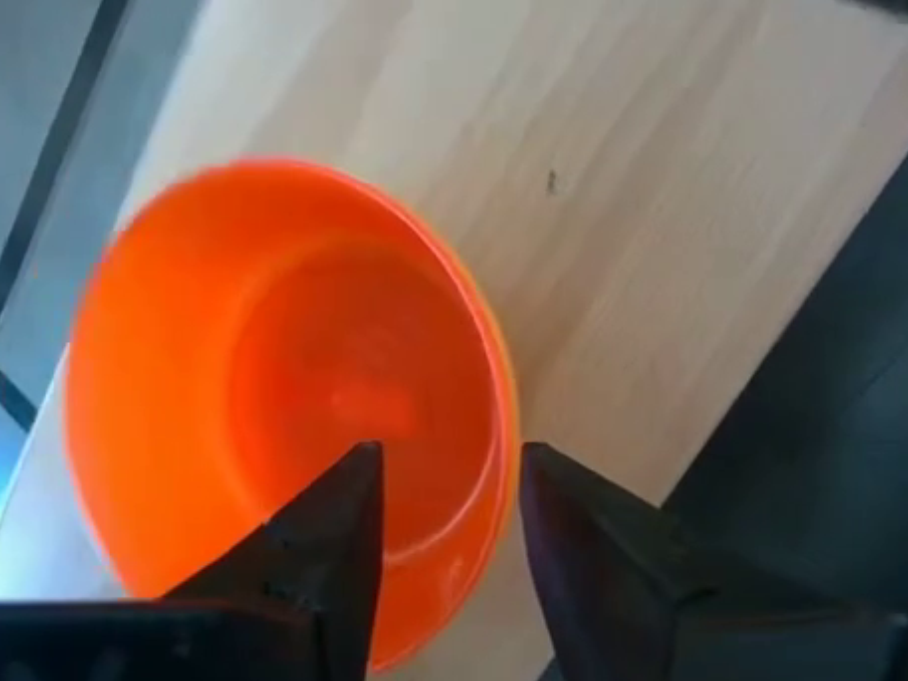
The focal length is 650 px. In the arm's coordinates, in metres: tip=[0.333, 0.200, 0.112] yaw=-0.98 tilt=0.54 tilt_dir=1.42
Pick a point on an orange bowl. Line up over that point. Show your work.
Orange bowl: at (281, 381)
Going straight down, the gripper lands at: (538, 429)
Gap right in the image ~ -0.061 m
Gap up in the image ~ 0.013 m
Image right, in the arm's axes = (cos(yaw), sin(yaw)) = (cos(-0.98), sin(-0.98)) = (0.557, -0.830)
Image up, in the arm's axes = (-sin(yaw), cos(yaw)) = (0.830, 0.557)
Move = gap right * image right + gap up * image up = -0.061 * (0.557, -0.830) + 0.013 * (0.830, 0.557) = (-0.023, 0.058) m
New position = tip + move = (0.333, 0.200) + (-0.023, 0.058) = (0.310, 0.258) m
Length of the move = sqrt((-0.023)**2 + 0.058**2) = 0.062 m
Lined up before moving (within 0.02 m)? 0.062 >= 0.02, so no
